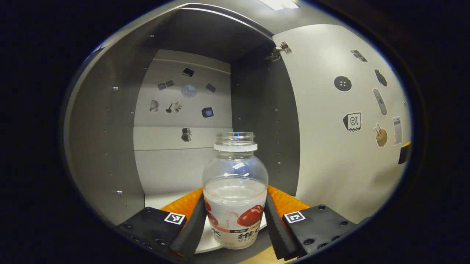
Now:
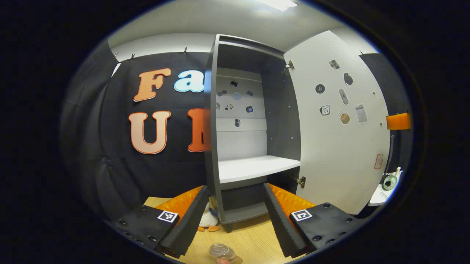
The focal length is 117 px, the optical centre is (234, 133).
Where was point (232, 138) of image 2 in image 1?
[176, 160]
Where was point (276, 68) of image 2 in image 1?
[257, 55]
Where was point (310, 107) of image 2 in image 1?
[323, 113]
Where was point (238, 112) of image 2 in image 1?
[189, 117]
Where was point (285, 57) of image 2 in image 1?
[275, 39]
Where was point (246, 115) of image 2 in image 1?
[201, 122]
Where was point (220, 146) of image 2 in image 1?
[158, 174]
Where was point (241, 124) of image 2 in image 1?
[192, 136]
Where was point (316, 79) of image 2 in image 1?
[334, 68]
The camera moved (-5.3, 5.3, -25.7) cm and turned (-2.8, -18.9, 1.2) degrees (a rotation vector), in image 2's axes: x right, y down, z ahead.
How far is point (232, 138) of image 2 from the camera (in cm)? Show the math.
Same point in image 1: (176, 160)
Lens distortion: too large to triangulate
Depth by eye ≈ 62.4 cm
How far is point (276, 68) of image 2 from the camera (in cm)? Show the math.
Same point in image 1: (257, 55)
Lens distortion: too large to triangulate
Depth by eye ≈ 55.2 cm
